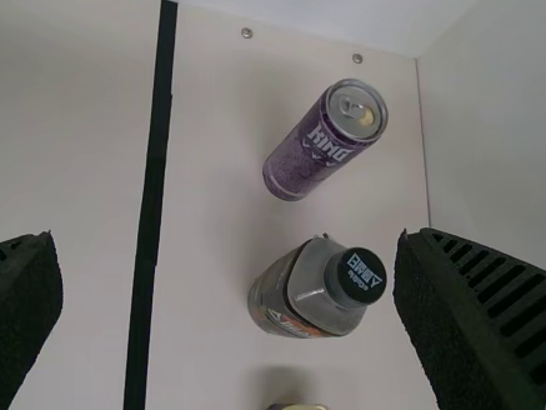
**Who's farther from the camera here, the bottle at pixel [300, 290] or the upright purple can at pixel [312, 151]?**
the upright purple can

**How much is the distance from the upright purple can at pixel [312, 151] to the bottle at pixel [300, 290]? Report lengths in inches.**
4.8in

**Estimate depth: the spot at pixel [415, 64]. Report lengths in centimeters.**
63.1cm

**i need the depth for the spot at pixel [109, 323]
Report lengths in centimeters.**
41.9cm

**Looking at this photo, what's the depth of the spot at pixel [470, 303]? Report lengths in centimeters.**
8.2cm

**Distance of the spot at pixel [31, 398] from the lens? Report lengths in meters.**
0.383m

